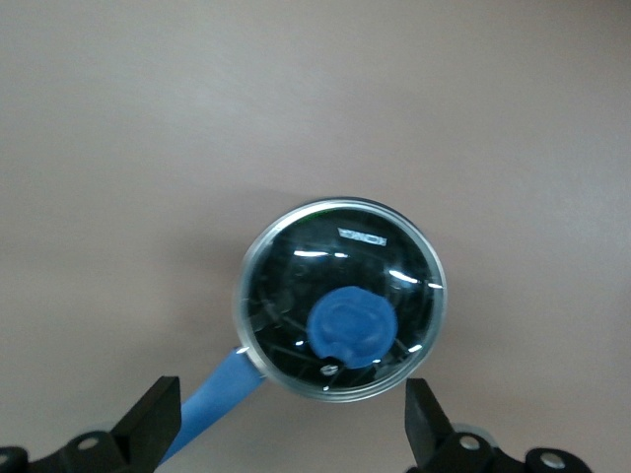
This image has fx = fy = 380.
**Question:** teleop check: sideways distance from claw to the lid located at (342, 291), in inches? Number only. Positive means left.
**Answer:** -1.1

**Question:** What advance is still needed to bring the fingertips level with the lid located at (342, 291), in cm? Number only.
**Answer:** 10.3

